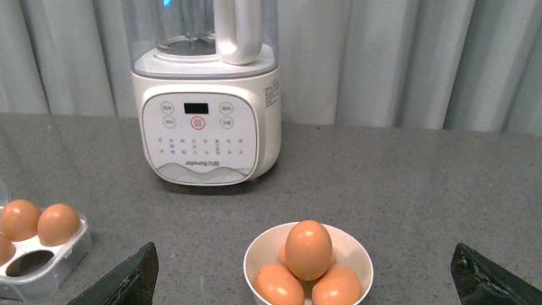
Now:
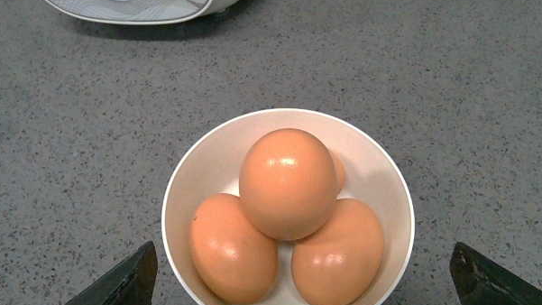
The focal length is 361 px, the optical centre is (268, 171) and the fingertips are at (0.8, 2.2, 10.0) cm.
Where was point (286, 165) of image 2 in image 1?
[309, 235]
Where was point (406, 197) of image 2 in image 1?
[367, 259]
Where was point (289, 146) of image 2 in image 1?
[310, 227]
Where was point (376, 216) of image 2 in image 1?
[353, 270]
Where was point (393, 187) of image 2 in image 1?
[362, 257]
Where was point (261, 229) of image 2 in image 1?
[296, 274]
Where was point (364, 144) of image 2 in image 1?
[345, 239]
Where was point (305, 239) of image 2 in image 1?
[317, 280]
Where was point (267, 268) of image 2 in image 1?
[298, 294]
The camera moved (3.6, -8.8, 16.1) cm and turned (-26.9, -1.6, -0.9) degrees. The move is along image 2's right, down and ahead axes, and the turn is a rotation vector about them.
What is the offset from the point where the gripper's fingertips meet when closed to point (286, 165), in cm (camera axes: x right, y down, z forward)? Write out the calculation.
Same point in image 1: (309, 235)
Lens distortion: small
Corrected for the turn = (309, 235) rotated by (26.9, 1.6, 0.9) degrees = (321, 62)
Parallax in y = 62 - 165 = -103 px
Pixels from centre = 62 - 171 = -109 px
Depth = (focal length * move down - pixels from centre * move ahead) / parallax = (361 * (-8.8) - (-109) * 16.1) / (-103) = (-3176.8 - (-1754.9)) / (-103) = -1421.9 / (-103) = 13.8 cm
Right of the camera = (x - centre x) * depth / focal length = (286 - 268) * 13.8 / 361 = 0.7 cm
Down from the camera = (y - centre y) * depth / focal length = (165 - 171) * 13.8 / 361 = -0.2 cm
Offset = (right, down, depth) - fingertips = (0.7, -0.2, 13.8) - (0.8, 2.2, 10.0) = (-0.1, -2.4, 3.8) cm
Would the fingertips close on that exact spot? no
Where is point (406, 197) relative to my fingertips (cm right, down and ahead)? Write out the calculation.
Same point in image 1: (367, 259)
Lens distortion: small
Corrected for the turn = (367, 259) rotated by (26.9, 1.6, 0.9) degrees = (378, 88)
Parallax in y = 88 - 197 = -109 px
Pixels from centre = 88 - 171 = -83 px
Depth = (focal length * move down - pixels from centre * move ahead) / parallax = (361 * (-8.8) - (-83) * 16.1) / (-109) = (-3176.8 - (-1336.3)) / (-109) = -1840.5 / (-109) = 16.9 cm
Right of the camera = (x - centre x) * depth / focal length = (406 - 268) * 16.9 / 361 = 6.5 cm
Down from the camera = (y - centre y) * depth / focal length = (197 - 171) * 16.9 / 361 = 1.2 cm
Offset = (right, down, depth) - fingertips = (6.5, 1.2, 16.9) - (0.8, 2.2, 10.0) = (5.7, -1.0, 6.9) cm
Would the fingertips close on that exact spot? no
